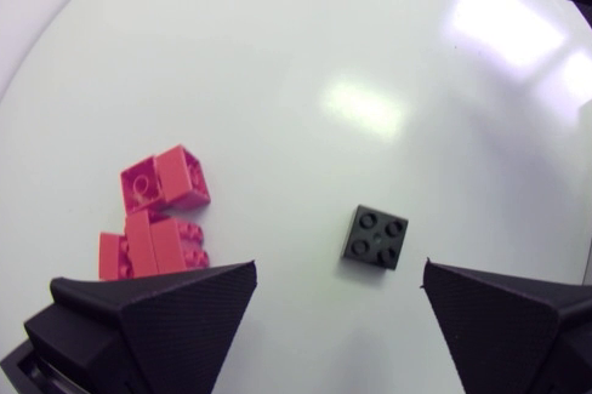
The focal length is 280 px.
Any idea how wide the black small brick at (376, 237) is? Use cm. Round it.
About 3 centimeters across.

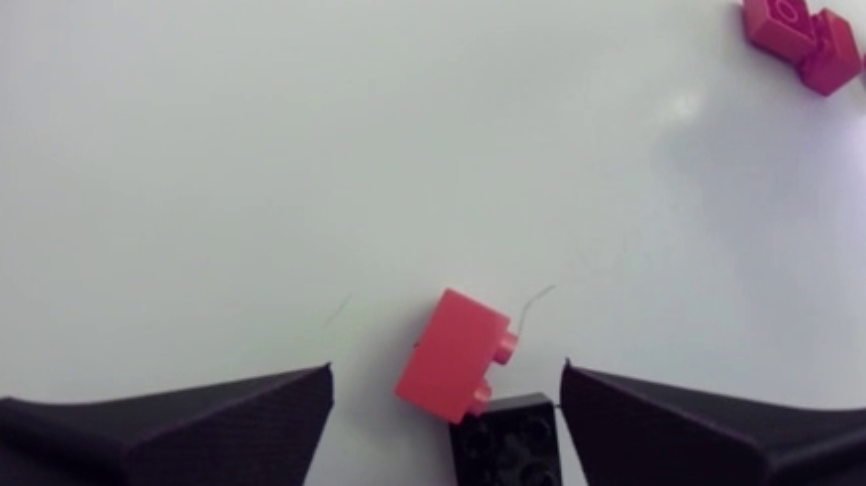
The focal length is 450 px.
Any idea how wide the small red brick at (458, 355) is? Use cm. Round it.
About 2 centimeters across.

